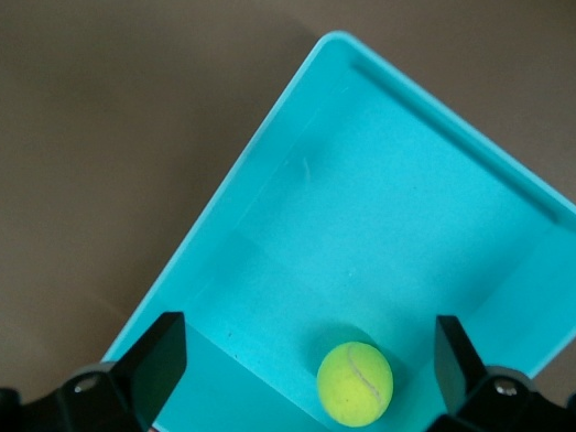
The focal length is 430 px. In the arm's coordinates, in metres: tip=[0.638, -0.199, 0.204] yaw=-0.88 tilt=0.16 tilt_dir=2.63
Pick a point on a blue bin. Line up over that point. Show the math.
Blue bin: at (367, 217)
Spot straight below the gripper: (361, 198)
Gap right in the picture ≈ 0.004 m
Gap up in the picture ≈ -0.017 m
Picture right, in the arm's axes = (cos(yaw), sin(yaw)) = (cos(-0.88), sin(-0.88)) = (0.637, -0.771)
Picture up, in the arm's axes = (-sin(yaw), cos(yaw)) = (0.771, 0.637)
Move = gap right × picture right + gap up × picture up = 0.004 × (0.637, -0.771) + (-0.017) × (0.771, 0.637) = (-0.011, -0.014) m
New position = tip + move = (0.638, -0.199) + (-0.011, -0.014) = (0.627, -0.213) m
Length of the move = √((-0.011)² + (-0.014)²) = 0.018 m
Lined up before moving (within 0.02 m)? 0.018 < 0.02, so yes
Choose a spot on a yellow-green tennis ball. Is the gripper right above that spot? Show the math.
Yellow-green tennis ball: at (355, 376)
Spot straight below the gripper: (361, 198)
Gap right in the picture ≈ -0.002 m
Gap up in the picture ≈ -0.136 m
Picture right, in the arm's axes = (cos(yaw), sin(yaw)) = (cos(-0.88), sin(-0.88)) = (0.637, -0.771)
Picture up, in the arm's axes = (-sin(yaw), cos(yaw)) = (0.771, 0.637)
Move = gap right × picture right + gap up × picture up = -0.002 × (0.637, -0.771) + (-0.136) × (0.771, 0.637) = (-0.106, -0.085) m
New position = tip + move = (0.638, -0.199) + (-0.106, -0.085) = (0.532, -0.284) m
Length of the move = √((-0.106)² + (-0.085)²) = 0.136 m
Lined up (within 0.02 m)? 0.136 ≥ 0.02, so no
